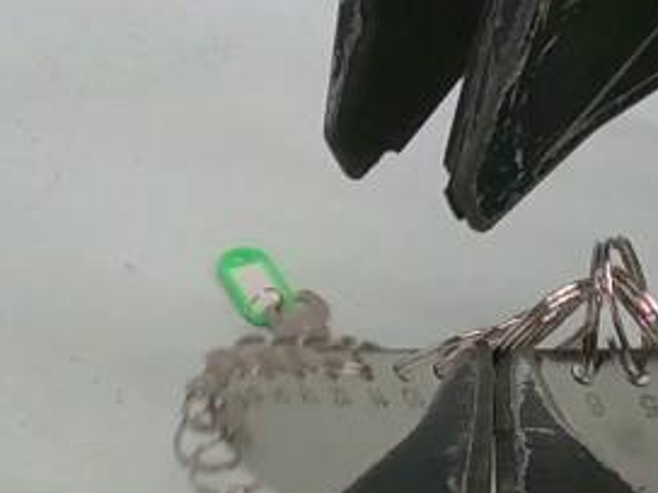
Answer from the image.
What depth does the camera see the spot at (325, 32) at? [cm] In this image, the depth of the spot at (325, 32) is roughly 57.7 cm.
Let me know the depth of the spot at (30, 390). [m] The spot at (30, 390) sits 0.389 m from the camera.
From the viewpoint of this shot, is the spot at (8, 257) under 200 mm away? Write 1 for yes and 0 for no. 0
